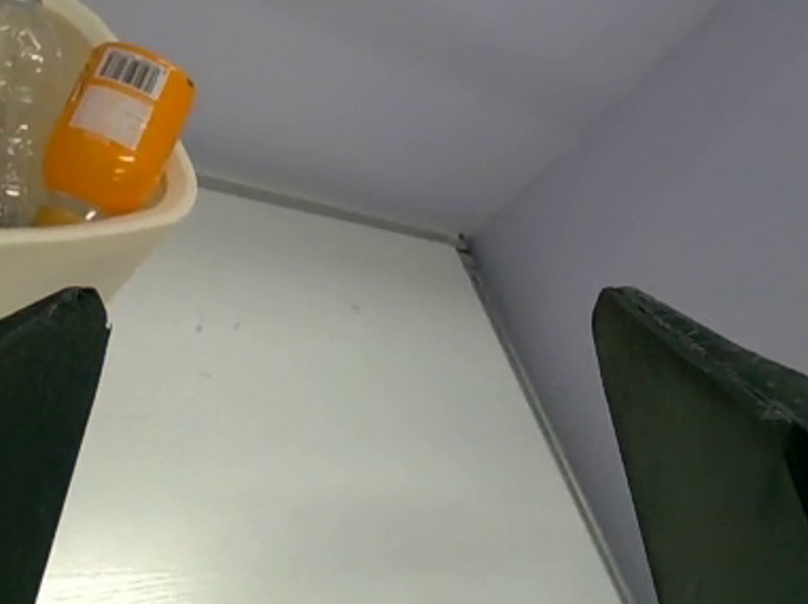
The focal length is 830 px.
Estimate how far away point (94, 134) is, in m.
0.433
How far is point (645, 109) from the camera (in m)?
1.064
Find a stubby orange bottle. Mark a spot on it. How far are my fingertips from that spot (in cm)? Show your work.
Where the fingertips would meet: pixel (346, 301), depth ≈ 14.9 cm
Stubby orange bottle: pixel (121, 123), depth ≈ 43.6 cm
Ahead = object depth - fingertip depth = 43.6 - 14.9 = 28.7 cm
Right of the fingertips ≈ -13.0 cm
Down from the fingertips ≈ -6.2 cm
Straight-line distance = √(ahead² + right² + down²) = √(28.7² + (-13.0)² + (-6.2)²) = 32.1 cm
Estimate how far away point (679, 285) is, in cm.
98.5
